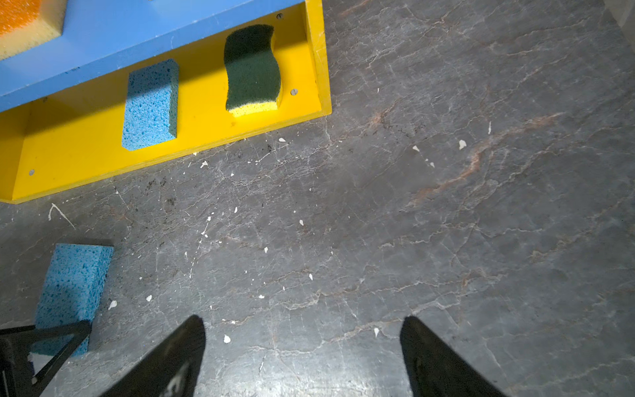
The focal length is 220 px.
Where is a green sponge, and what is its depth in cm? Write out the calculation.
Position in the image: (252, 68)
Opposite edges: (226, 71), (279, 69)
Size in pixels = sqrt((279 - 226)^2 + (71 - 69)^2) = 53 px
True size ≈ 6.9 cm
Distance = focal length * true size / size in pixels = 220 * 6.9 / 53 = 28.6 cm
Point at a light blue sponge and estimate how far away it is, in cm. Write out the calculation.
Position in the image: (153, 81)
Opposite edges: (148, 146), (151, 65)
Size in pixels = sqrt((151 - 148)^2 + (146 - 65)^2) = 81 px
True size ≈ 12.0 cm
Distance = focal length * true size / size in pixels = 220 * 12.0 / 81 = 32.6 cm
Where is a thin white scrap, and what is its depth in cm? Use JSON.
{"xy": [54, 205], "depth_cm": 33.7}
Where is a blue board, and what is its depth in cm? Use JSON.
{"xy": [115, 33], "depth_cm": 17.5}
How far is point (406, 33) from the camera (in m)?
0.29
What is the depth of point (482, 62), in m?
0.26
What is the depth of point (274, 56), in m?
0.31
